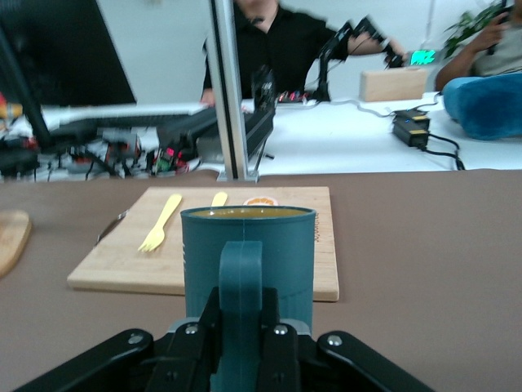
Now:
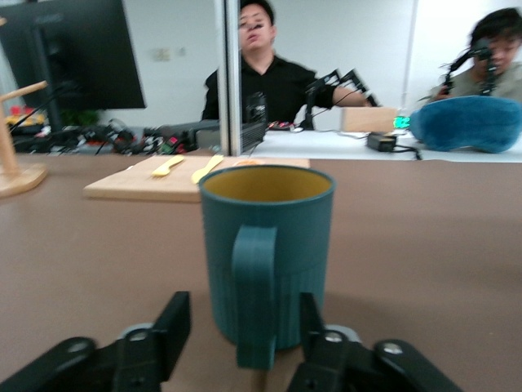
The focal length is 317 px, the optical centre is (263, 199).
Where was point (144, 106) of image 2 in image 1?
[134, 99]
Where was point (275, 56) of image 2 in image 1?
[279, 6]
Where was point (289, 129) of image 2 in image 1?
[301, 102]
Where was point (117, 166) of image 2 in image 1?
[108, 207]
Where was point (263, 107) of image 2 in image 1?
[270, 84]
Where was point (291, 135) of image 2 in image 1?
[304, 114]
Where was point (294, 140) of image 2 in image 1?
[308, 126]
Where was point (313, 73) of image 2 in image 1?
[323, 21]
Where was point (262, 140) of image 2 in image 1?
[271, 129]
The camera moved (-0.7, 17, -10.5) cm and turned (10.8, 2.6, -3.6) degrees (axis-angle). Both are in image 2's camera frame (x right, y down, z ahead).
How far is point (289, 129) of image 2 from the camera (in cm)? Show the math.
In image 1: (301, 102)
Lens distortion: small
Corrected for the turn = (301, 102) rotated by (-10.8, -2.6, 3.6) degrees = (289, 167)
Parallax in y = 167 - 129 = 38 px
Pixels from centre = 167 - 199 = -32 px
Depth = (focal length * move down - pixels from centre * move ahead) / parallax = (317 * 17 - (-32) * (-10.5)) / 38 = (5389 - 336) / 38 = 5053 / 38 = 133.0 cm
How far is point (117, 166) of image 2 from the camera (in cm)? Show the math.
In image 1: (108, 207)
Lens distortion: small
Corrected for the turn = (108, 207) rotated by (-10.8, -2.6, 3.6) degrees = (84, 258)
Parallax in y = 258 - 166 = 92 px
Pixels from centre = 258 - 199 = 59 px
Depth = (focal length * move down - pixels from centre * move ahead) / parallax = (317 * 17 - 59 * (-10.5)) / 92 = (5389 - (-619.5)) / 92 = 6008.5 / 92 = 65.3 cm
